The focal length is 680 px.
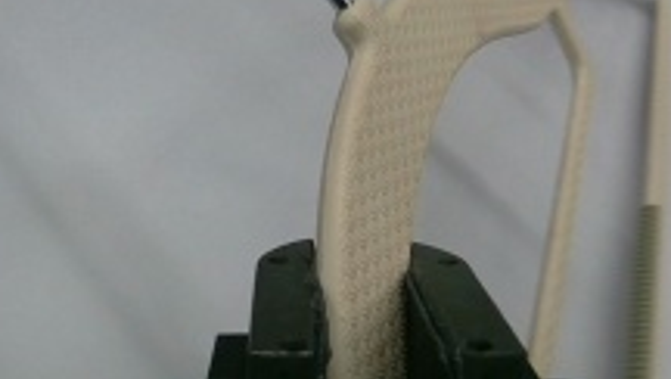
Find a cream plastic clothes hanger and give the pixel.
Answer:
(386,197)

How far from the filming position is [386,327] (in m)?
0.093

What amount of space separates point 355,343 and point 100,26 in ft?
0.555

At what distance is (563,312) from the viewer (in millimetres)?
185

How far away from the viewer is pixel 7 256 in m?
0.163

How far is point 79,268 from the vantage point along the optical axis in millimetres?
165

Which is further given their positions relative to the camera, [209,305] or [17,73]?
[17,73]

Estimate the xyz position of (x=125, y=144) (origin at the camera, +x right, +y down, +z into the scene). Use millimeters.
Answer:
(-60, -13, 192)

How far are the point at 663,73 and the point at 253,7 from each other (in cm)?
15.1

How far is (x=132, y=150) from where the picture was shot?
0.626 feet

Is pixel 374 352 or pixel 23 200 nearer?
pixel 374 352

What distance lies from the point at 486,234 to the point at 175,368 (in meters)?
0.096

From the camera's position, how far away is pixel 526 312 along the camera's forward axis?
0.183m

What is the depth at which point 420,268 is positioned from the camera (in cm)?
9.7

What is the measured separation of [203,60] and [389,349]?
0.492 ft

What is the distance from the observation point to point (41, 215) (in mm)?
172

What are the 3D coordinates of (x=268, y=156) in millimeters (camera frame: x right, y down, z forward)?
(-20, -9, 199)

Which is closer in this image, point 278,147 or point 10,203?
point 10,203
